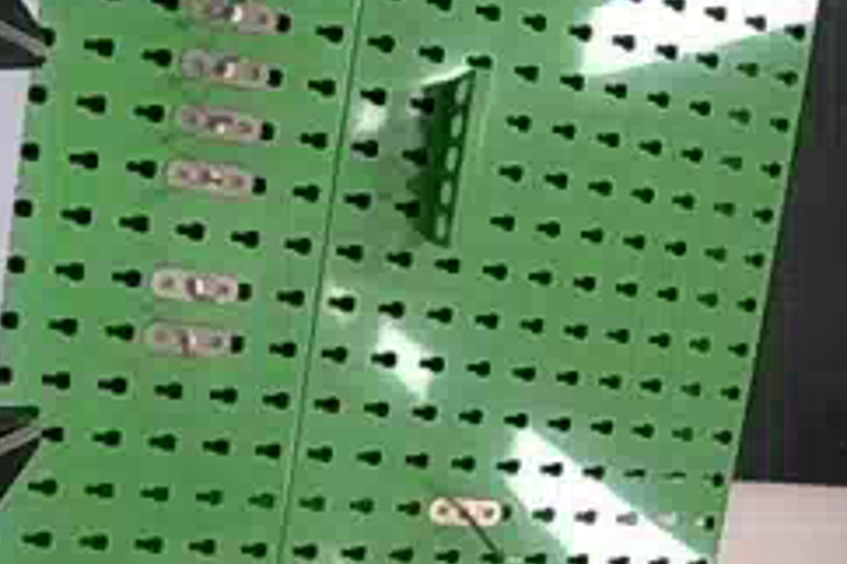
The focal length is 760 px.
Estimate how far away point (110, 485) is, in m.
0.731
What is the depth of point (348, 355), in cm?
76.5
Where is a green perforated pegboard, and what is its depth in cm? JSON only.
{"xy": [495, 243], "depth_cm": 78.7}
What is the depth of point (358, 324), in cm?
76.3
